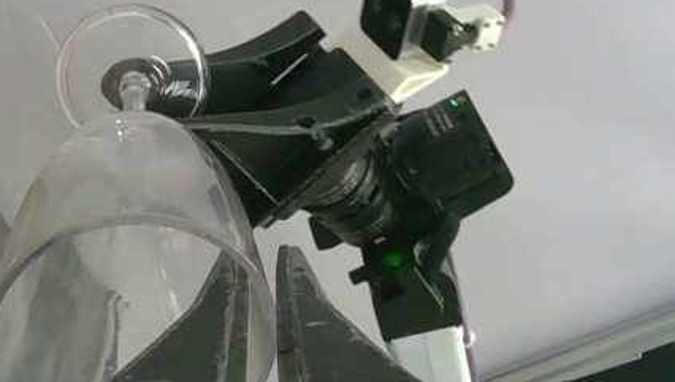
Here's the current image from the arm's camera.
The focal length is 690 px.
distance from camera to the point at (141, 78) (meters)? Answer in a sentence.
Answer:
The estimated depth of the point at (141, 78) from the camera is 0.320 meters.
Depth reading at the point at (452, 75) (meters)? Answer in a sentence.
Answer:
The depth of the point at (452, 75) is 0.786 meters.
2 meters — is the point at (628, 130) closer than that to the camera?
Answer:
Yes
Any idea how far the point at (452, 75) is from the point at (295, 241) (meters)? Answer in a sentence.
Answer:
Going straight from the point at (452, 75) to the point at (295, 241) covers 0.278 meters.
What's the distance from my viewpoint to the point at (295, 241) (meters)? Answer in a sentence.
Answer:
The point at (295, 241) is at a depth of 0.862 meters.
